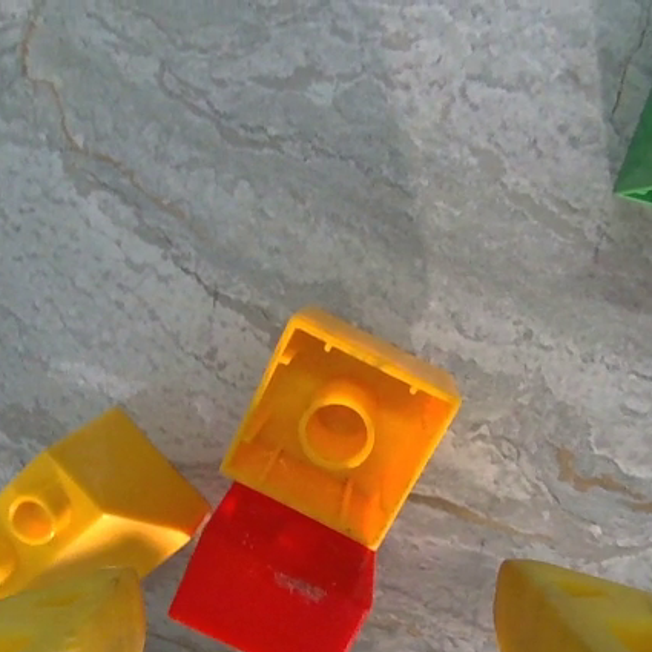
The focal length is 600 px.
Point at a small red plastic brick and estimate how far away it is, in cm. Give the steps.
Position in the image: (275, 586)
Edge pixels: (197, 546), (359, 627)
Size in the image = sqrt((359 - 197)**2 + (627 - 546)**2) = 181 px
Real size ~ 3.1 cm
Depth = focal length * real size / size in the image = 600 * 3.1 / 181 = 10.3 cm
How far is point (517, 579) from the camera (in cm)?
8.5
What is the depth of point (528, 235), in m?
0.113
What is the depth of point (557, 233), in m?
0.113
